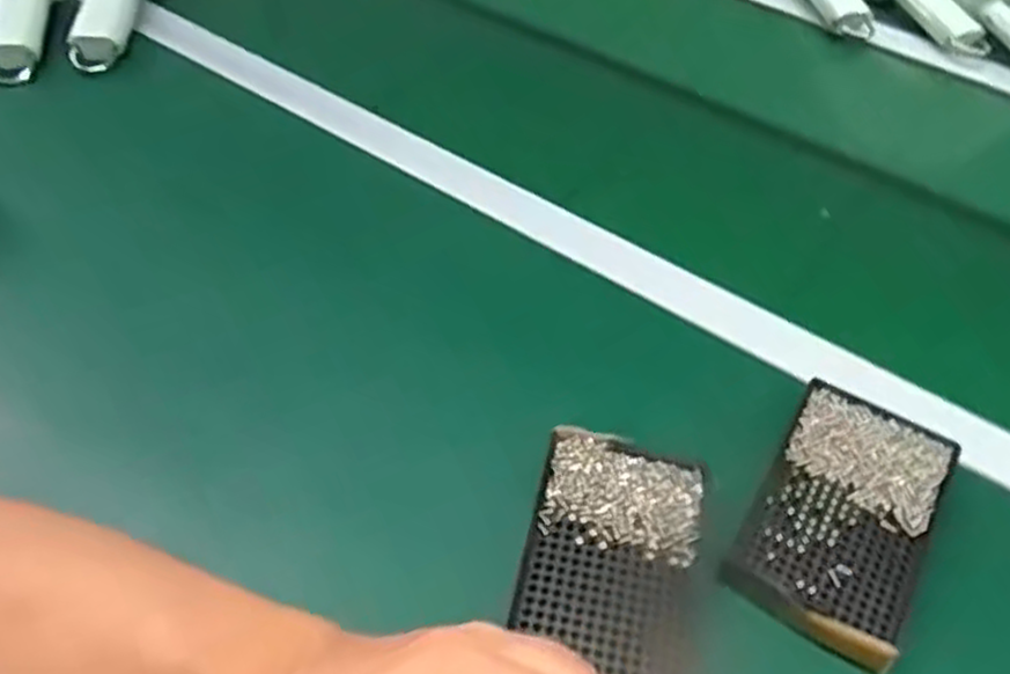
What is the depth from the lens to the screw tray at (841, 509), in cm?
45.7
